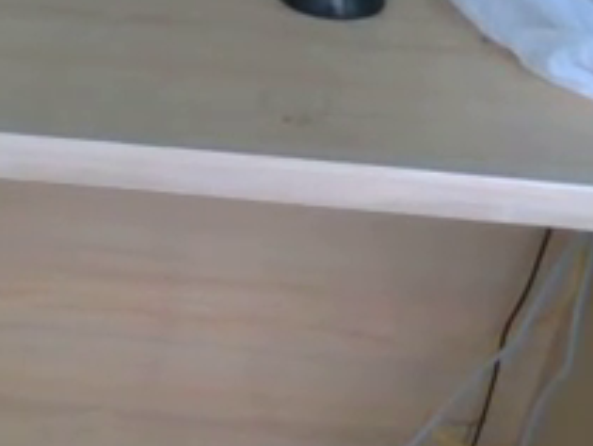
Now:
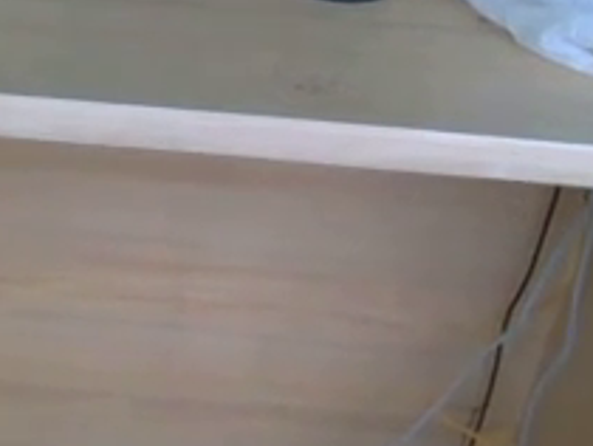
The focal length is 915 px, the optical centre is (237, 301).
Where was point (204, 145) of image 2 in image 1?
[182, 184]
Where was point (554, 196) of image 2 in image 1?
hidden
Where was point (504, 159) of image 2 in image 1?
[510, 201]
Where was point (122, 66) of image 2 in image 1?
[93, 94]
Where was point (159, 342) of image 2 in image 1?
[147, 356]
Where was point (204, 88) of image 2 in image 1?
[182, 121]
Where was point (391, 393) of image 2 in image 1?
[385, 408]
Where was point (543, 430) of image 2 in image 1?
out of view
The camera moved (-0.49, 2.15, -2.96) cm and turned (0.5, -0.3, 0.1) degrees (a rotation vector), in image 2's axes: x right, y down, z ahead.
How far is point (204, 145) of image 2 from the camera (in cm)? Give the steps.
Same point in image 1: (182, 184)
Lens distortion: small
Corrected for the turn = (182, 184) rotated by (-0.5, 0.3, -0.1) degrees = (187, 192)
Parallax in y = 192 − 145 = 47 px
Pixels from centre = 192 − 301 = -109 px
Depth = (focal length × move down − pixels from centre × move ahead) ÷ parallax = (915 × 2.15 − (-109) × (-2.96)) ÷ 47 = (1967.25 − 322.64) ÷ 47 = 1644.61 ÷ 47 = 35.0 cm
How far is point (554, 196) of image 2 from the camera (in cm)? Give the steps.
Same point in image 1: hidden, so can't triangulate
Estimated depth ≈ 82.8 cm
